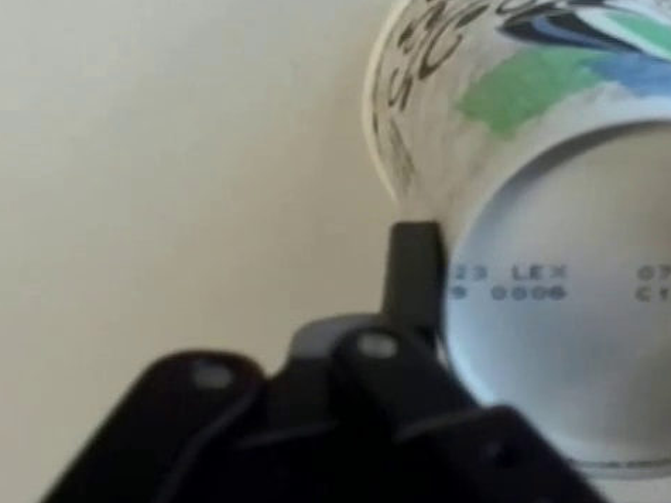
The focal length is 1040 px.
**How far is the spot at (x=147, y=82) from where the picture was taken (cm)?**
28 centimetres

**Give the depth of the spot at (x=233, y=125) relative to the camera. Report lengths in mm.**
283 millimetres

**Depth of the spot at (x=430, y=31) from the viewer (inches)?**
9 inches

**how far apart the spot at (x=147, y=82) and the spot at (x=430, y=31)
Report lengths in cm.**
9 centimetres

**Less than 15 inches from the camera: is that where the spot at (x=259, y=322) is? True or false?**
true

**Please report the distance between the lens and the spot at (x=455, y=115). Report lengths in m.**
0.18 metres

